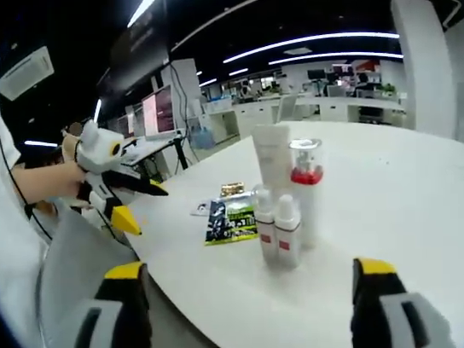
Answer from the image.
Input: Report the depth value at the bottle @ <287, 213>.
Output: 7.8 inches.
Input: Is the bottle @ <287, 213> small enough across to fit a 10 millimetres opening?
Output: No.
